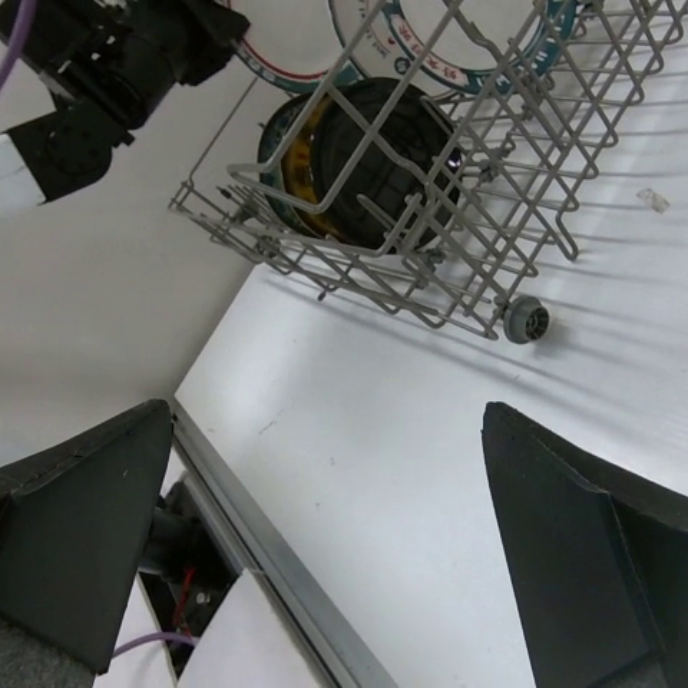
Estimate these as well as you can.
(1) To grasp the small wheel, what opening width is needed?
Solution: About 1.3in.
